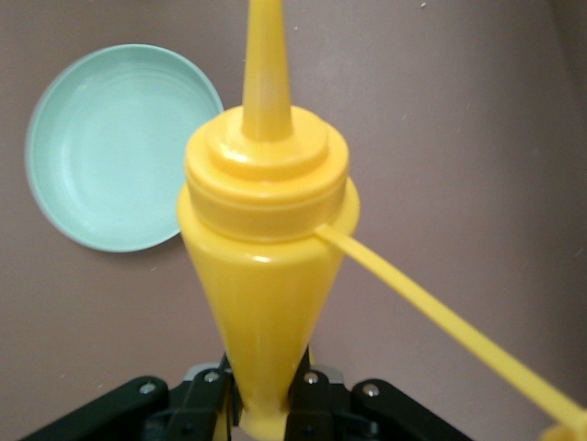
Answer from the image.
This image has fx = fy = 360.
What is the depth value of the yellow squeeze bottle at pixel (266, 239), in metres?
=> The yellow squeeze bottle at pixel (266, 239) sits about 0.070m away.
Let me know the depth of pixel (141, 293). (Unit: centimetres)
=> The depth is 34.8cm.
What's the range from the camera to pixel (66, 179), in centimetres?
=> I'd estimate 35.5cm.
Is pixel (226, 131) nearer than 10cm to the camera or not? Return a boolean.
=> True
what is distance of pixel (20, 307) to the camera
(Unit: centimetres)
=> About 36.0cm from the camera.
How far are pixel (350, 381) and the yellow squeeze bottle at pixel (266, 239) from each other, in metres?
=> Best guess: 0.295m.
